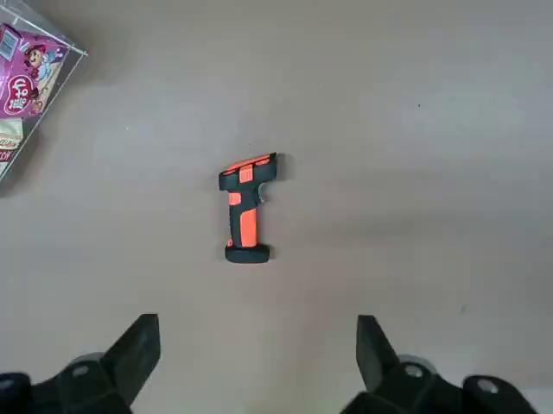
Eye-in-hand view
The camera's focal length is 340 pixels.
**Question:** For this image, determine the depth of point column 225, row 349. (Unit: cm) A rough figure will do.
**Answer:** I'd estimate 66 cm.

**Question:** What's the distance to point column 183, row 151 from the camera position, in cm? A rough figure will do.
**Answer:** 60 cm.

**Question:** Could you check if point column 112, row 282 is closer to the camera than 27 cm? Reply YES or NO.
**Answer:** NO

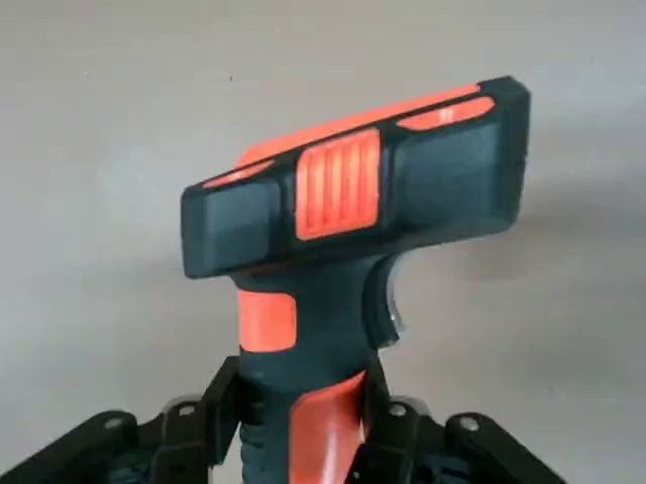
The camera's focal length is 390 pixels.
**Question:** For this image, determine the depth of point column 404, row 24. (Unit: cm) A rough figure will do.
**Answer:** I'd estimate 36 cm.

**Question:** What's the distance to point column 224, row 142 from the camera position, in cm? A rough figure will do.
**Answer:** 41 cm.

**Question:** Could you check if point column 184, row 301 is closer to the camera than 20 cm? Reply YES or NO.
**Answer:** NO

